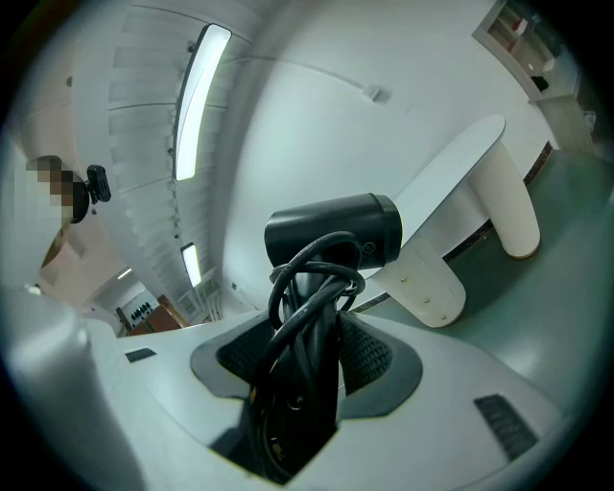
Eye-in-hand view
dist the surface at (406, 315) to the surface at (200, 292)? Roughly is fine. Roughly 155 inches
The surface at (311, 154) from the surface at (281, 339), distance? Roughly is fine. Roughly 50 inches
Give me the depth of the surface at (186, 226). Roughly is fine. Roughly 69 inches
